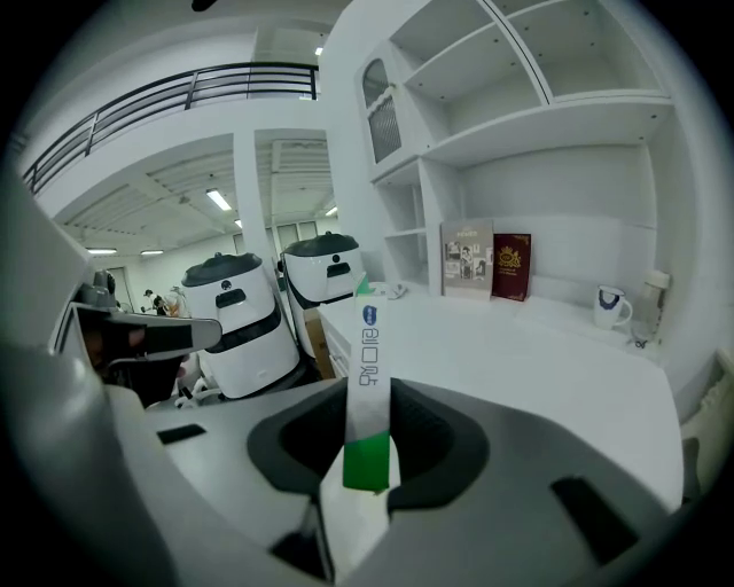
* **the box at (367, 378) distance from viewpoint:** 9.7 centimetres
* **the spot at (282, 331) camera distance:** 109.0 centimetres
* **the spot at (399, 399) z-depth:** 8.9 centimetres
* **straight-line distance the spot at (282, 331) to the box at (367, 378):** 117.5 centimetres
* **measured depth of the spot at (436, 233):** 57.3 centimetres
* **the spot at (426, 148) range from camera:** 48.6 centimetres
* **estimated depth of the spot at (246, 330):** 88.0 centimetres
